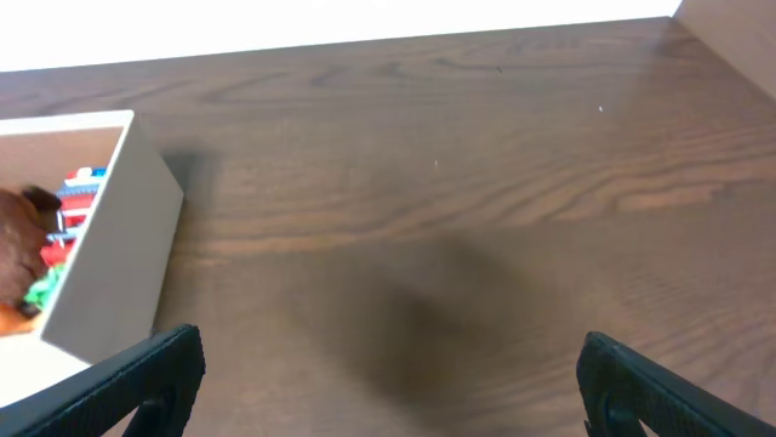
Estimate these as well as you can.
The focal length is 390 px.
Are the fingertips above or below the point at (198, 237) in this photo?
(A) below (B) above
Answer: A
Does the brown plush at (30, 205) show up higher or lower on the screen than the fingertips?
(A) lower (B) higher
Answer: B
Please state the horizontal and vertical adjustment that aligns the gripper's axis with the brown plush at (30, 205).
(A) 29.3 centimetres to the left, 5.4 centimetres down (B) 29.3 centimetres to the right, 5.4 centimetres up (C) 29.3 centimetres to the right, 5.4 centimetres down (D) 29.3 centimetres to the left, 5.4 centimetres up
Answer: A
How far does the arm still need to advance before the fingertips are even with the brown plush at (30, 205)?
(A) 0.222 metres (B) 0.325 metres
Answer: A
